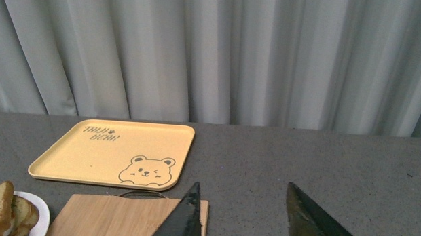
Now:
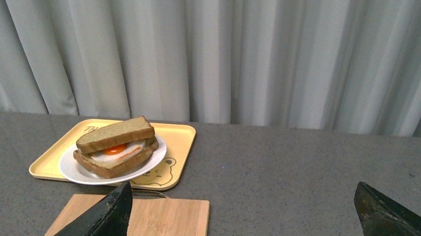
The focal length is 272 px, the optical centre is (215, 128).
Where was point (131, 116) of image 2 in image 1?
[130, 117]
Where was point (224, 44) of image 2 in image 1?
[223, 44]
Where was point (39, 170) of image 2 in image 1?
[38, 170]
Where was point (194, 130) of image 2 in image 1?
[193, 130]
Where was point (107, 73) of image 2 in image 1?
[106, 74]
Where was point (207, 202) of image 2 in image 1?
[206, 202]
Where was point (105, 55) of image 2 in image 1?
[104, 55]
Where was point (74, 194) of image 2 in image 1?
[73, 195]
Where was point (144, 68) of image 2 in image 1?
[144, 69]
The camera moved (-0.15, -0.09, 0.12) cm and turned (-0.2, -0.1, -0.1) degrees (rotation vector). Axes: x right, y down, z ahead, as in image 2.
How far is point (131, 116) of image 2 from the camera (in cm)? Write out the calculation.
Match in image 1: (130, 117)
Lens distortion: small
Corrected for the turn = (130, 117) rotated by (0.2, 0.1, 0.1) degrees = (131, 116)
Parallax in x = 131 - 131 = 0 px, too small to triangulate
Depth ~ 76.0 cm
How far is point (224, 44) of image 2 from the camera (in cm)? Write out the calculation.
Match in image 1: (223, 44)
Lens distortion: small
Corrected for the turn = (223, 44) rotated by (0.2, 0.1, 0.1) degrees = (224, 43)
Parallax in y = 43 - 44 = -1 px, too small to triangulate
Depth ~ 62.9 cm
